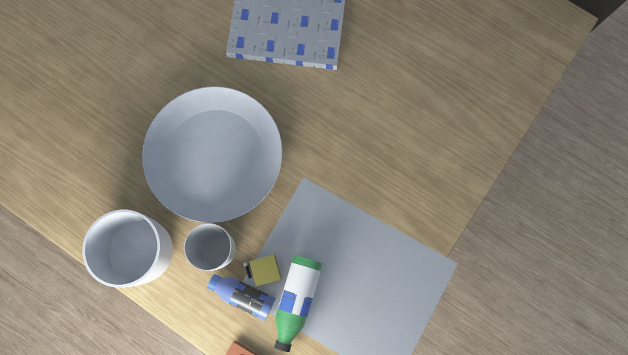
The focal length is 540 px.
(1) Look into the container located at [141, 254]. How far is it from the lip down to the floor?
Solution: 10.2 cm
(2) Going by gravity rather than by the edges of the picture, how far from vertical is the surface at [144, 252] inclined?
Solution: 90°
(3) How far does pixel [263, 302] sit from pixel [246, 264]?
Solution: 8.6 cm
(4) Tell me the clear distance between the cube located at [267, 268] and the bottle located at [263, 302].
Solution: 0.5 cm
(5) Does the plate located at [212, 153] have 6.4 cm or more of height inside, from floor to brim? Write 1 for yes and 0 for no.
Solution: 0
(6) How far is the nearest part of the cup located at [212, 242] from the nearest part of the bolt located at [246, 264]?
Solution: 2.0 cm
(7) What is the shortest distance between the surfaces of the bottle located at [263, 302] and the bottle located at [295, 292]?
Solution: 1.0 cm
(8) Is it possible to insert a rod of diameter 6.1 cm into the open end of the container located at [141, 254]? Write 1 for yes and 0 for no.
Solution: 1
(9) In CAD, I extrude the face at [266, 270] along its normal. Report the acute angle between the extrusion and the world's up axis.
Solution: 0°
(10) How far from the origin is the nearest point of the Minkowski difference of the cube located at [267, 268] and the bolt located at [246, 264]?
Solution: 0.5 cm
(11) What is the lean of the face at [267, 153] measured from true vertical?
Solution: 64°
